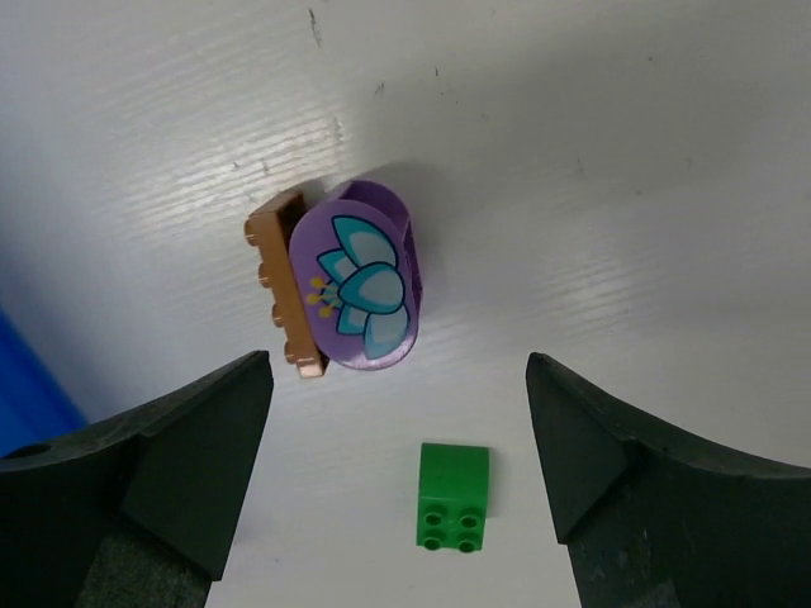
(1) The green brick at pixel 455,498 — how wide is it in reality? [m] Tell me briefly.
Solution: 0.031 m or so.
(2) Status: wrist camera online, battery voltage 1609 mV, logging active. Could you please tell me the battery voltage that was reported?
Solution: 1609 mV
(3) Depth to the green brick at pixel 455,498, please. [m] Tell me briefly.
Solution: Roughly 0.222 m from the viewpoint.
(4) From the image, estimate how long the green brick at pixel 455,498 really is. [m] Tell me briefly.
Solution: That's around 0.049 m.
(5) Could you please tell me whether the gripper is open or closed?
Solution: The gripper is open.
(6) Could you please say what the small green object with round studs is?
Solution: It is a green toy building brick.
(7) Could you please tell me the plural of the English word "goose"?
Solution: Geese
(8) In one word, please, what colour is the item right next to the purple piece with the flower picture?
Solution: Brown
